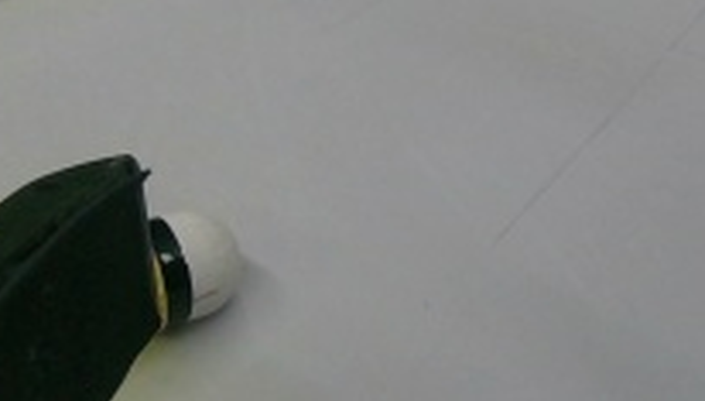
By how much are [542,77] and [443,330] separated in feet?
0.40

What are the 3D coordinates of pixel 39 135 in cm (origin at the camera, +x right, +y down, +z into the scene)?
(-10.0, -2.2, 25.6)

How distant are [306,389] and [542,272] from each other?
0.225ft

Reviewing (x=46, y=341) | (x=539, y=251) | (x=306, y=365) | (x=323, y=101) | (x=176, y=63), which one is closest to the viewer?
(x=46, y=341)

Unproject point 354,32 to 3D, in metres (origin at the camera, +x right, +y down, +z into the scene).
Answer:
(0.002, -0.067, 0.299)

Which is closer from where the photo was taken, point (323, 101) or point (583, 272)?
point (583, 272)

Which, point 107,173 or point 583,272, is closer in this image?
point 107,173

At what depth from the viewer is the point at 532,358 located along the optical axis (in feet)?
0.58

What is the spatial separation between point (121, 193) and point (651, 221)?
16.7 centimetres

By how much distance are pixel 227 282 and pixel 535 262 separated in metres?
0.08

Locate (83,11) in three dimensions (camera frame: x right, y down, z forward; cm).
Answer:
(-11.0, -7.8, 32.1)

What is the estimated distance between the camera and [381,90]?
0.870 feet

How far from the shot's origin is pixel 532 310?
0.19 m

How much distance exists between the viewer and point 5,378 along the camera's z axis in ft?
0.22

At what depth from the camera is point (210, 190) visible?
0.756 ft

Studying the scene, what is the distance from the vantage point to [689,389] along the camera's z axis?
6.55 inches

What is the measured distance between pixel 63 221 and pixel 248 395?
0.356 ft

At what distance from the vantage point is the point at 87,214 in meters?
0.08

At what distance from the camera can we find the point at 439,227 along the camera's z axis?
8.34 inches

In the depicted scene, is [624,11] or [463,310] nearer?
[463,310]

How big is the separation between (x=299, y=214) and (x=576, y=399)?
0.309 ft

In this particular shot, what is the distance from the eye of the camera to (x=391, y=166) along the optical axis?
23.3 centimetres

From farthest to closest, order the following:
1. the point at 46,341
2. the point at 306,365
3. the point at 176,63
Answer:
the point at 176,63
the point at 306,365
the point at 46,341
